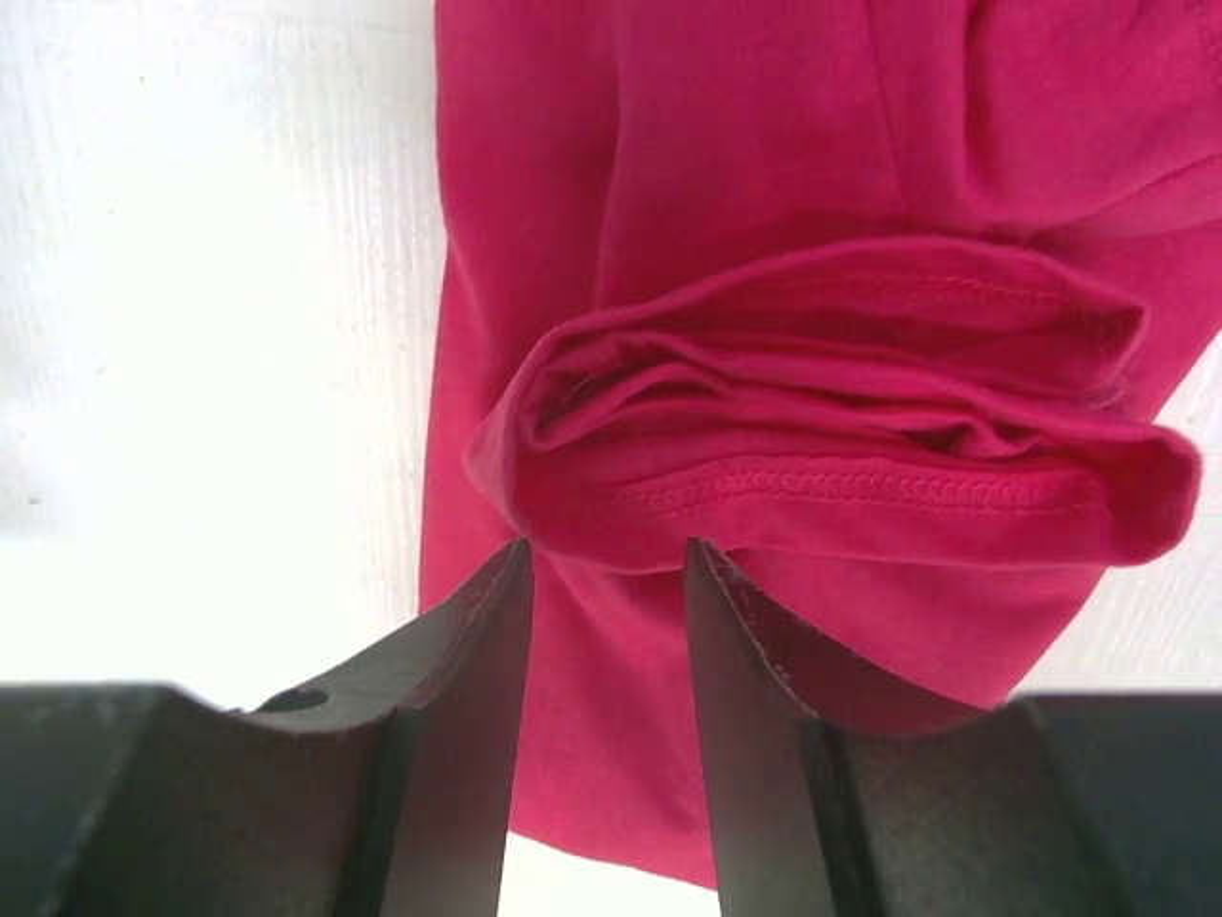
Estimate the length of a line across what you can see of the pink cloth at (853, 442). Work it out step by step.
Physical size: about 16.6 cm
Endpoints: (430, 442), (1186, 442)
Apparent size = 1186 - 430 = 756 px
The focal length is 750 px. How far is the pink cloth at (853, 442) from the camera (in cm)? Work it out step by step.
Depth = focal length * physical size / apparent size = 750 * 16.6 / 756 = 16.5 cm
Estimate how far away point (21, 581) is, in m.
0.247
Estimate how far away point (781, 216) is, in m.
0.147
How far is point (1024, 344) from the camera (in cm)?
15.6
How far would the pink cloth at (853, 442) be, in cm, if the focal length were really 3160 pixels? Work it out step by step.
Depth = focal length * physical size / apparent size = 3160 * 16.6 / 756 = 69.4 cm
